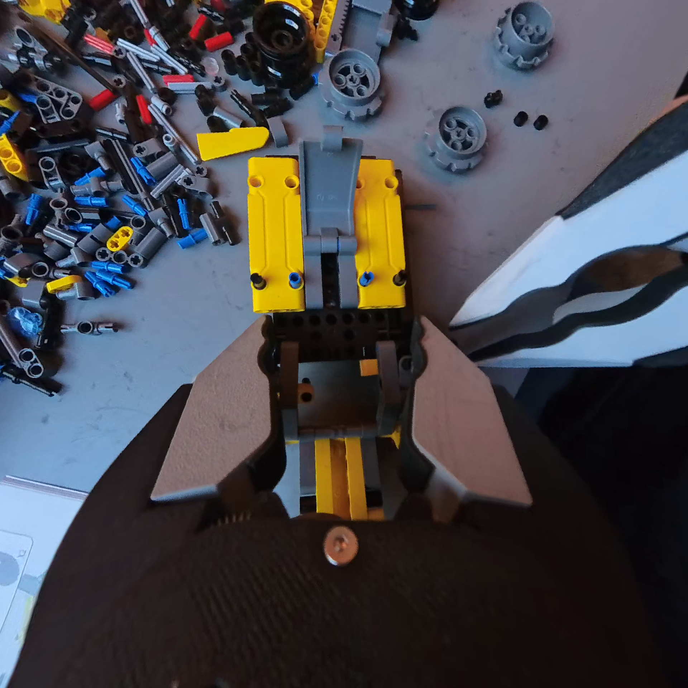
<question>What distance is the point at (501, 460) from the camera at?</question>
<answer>0.068 meters.</answer>
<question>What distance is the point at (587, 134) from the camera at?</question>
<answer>0.194 meters.</answer>
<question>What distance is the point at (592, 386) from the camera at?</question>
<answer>0.260 meters.</answer>
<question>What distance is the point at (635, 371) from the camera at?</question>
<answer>0.246 meters.</answer>
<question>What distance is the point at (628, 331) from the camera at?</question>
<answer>0.116 meters.</answer>
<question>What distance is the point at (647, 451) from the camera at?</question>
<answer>0.207 meters.</answer>
